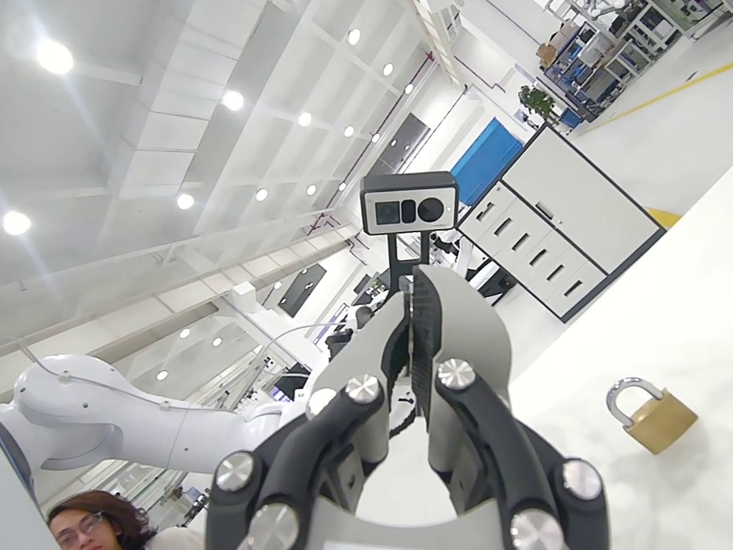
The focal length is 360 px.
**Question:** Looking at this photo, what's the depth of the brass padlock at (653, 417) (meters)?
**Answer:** 0.264

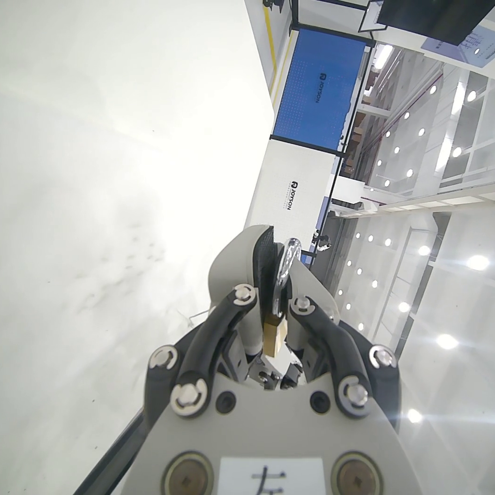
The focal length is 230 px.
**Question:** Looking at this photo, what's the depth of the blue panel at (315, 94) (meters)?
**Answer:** 2.922

